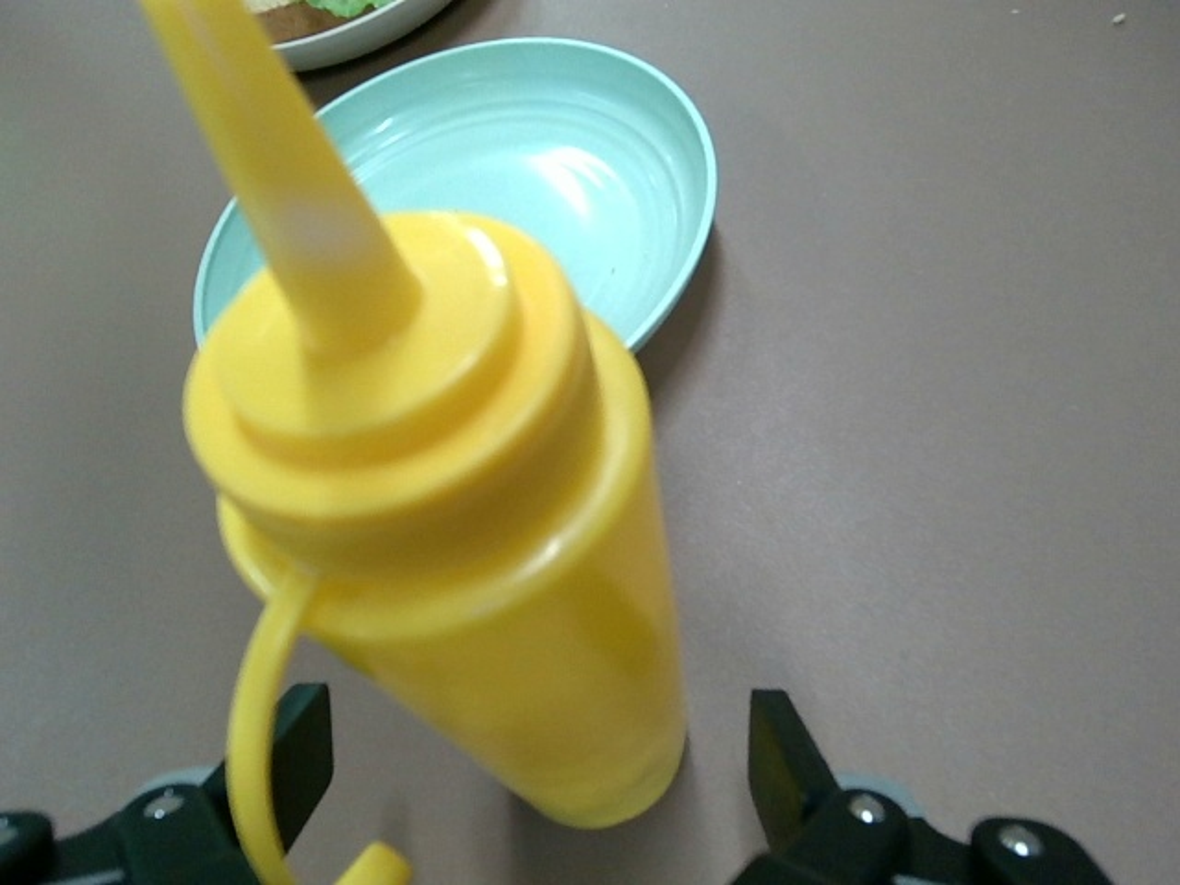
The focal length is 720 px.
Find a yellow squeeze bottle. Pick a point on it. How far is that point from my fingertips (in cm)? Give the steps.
Where the fingertips would meet: pixel (547, 705), depth ≈ 16.4 cm
Yellow squeeze bottle: pixel (419, 432), depth ≈ 6.7 cm
Forward = object depth − fingertip depth = 6.7 − 16.4 = -9.7 cm
Right of the fingertips ≈ -0.6 cm
Down from the fingertips ≈ -6.1 cm
Total distance = √(forward² + right² + down²) = √((-9.7)² + (-0.6)² + (-6.1)²) = 11.5 cm
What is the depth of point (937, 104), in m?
0.270
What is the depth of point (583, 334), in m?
0.076
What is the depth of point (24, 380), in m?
0.307
